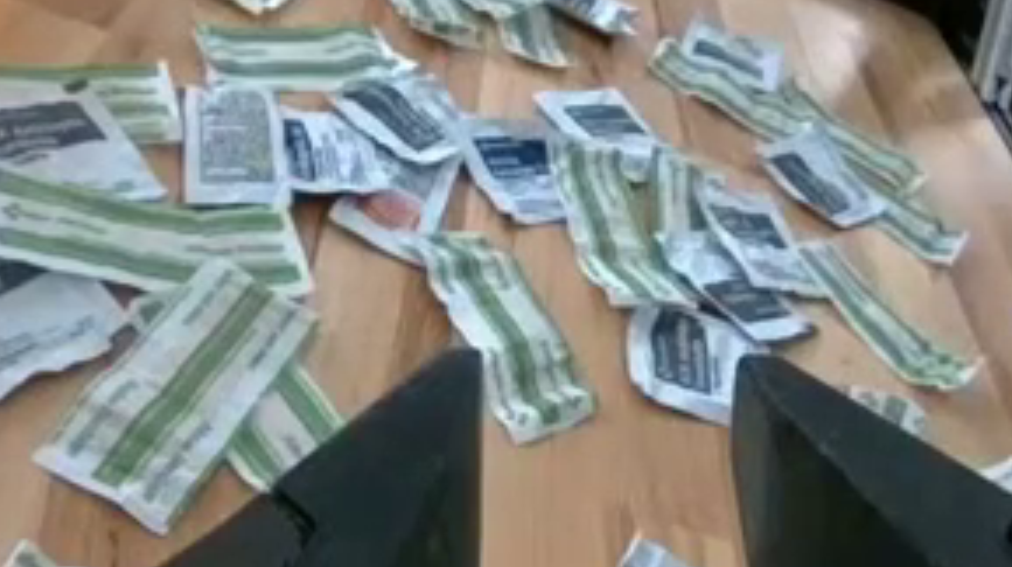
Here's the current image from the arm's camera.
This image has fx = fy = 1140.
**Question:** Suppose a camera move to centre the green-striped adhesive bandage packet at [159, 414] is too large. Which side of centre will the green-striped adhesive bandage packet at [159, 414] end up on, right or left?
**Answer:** right

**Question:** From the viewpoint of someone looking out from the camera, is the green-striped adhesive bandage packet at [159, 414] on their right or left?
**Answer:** left

